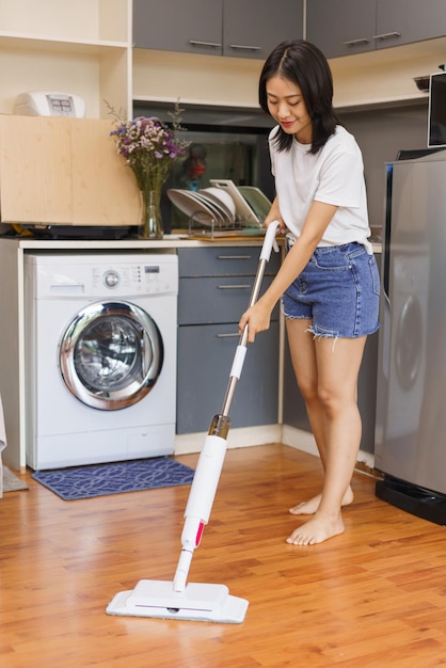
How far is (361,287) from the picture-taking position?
9.33 feet

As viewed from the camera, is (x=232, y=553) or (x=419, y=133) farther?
(x=419, y=133)

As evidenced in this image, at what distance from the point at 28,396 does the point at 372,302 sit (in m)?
1.39

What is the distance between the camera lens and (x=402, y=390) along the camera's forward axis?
3223mm

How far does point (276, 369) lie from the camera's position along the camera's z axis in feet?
13.3

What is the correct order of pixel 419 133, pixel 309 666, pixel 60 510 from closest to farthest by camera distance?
1. pixel 309 666
2. pixel 60 510
3. pixel 419 133

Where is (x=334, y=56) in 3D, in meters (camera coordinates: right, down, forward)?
(0.45, -1.13, 3.96)

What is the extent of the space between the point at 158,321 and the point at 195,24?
47.8 inches

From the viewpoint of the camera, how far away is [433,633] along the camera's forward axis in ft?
7.45

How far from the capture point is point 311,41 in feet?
13.5

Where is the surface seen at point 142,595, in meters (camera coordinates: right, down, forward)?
(-0.19, 0.63, 2.33)

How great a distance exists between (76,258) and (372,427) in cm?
125

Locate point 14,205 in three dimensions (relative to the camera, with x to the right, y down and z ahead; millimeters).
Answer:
(-760, -468, 3531)

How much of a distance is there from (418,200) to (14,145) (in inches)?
57.4

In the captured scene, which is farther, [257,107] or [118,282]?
[257,107]

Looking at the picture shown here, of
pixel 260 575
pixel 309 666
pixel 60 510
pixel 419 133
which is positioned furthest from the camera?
pixel 419 133

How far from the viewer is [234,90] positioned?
4.34 meters

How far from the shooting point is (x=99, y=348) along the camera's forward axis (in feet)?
11.9

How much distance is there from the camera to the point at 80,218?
364cm

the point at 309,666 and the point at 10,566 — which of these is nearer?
the point at 309,666

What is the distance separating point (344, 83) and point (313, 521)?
7.08 ft

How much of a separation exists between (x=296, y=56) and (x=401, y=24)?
119 cm

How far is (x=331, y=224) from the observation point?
2.81 m
